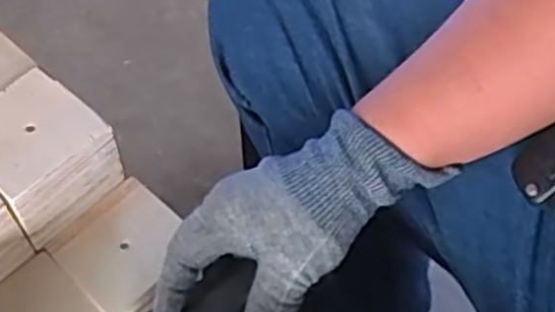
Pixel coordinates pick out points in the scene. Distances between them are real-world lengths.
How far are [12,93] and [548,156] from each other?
380mm

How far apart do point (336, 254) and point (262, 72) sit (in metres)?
0.173

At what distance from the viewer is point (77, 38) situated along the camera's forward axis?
1.091 metres

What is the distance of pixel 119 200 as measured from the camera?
575 mm

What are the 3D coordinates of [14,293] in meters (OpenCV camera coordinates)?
(-0.197, 0.104, 0.532)

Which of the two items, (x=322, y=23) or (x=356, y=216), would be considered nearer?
(x=356, y=216)

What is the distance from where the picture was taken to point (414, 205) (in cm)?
48.3

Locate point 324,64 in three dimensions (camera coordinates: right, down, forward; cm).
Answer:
(3.2, -6.4, 50.7)

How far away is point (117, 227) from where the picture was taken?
56.3 centimetres

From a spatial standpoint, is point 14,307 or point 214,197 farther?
point 14,307

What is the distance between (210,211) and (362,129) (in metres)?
0.103

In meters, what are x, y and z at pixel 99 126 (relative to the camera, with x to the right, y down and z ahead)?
(-0.132, -0.022, 0.529)

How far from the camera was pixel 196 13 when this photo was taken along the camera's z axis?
111.7cm

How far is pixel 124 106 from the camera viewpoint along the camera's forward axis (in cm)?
101.8

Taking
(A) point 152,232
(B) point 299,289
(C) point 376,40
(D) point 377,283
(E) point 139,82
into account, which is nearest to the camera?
(B) point 299,289

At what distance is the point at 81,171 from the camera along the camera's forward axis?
53.5 centimetres

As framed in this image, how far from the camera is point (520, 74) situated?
1.319 ft

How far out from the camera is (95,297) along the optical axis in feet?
1.731

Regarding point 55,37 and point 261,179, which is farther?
point 55,37

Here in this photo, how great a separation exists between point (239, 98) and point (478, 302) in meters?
0.238

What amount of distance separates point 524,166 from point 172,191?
57.5 centimetres

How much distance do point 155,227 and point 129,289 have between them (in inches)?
2.12

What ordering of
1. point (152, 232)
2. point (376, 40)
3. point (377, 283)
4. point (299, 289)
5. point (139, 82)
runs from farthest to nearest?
point (139, 82)
point (377, 283)
point (152, 232)
point (376, 40)
point (299, 289)
